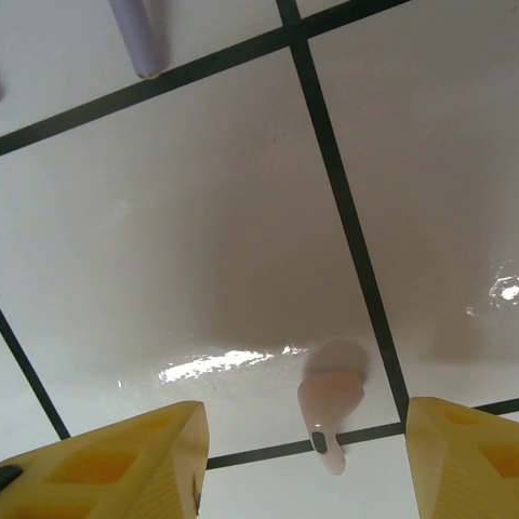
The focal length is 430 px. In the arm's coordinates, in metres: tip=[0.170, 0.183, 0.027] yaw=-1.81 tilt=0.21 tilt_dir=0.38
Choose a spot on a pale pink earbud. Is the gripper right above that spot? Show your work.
Pale pink earbud: pixel (329, 406)
Spot straight below the gripper: (314, 377)
Error right in the picture ≈ 0.004 m
Error up in the picture ≈ -0.007 m
Picture right, in the arm's axes = (cos(yaw), sin(yaw)) = (cos(-1.81), sin(-1.81)) = (-0.237, -0.972)
Picture up, in the arm's axes = (-sin(yaw), cos(yaw)) = (0.972, -0.237)
Move = error right · picture right + error up · picture up = 0.004 · (-0.237, -0.972) + (-0.007) · (0.972, -0.237) = (-0.008, -0.002) m
Target = tip + move = (0.170, 0.183) + (-0.008, -0.002) = (0.162, 0.181) m
Length of the move = √((-0.008)² + (-0.002)²) = 0.008 m
Lined up (within 0.02 m)? 0.008 < 0.02, so yes
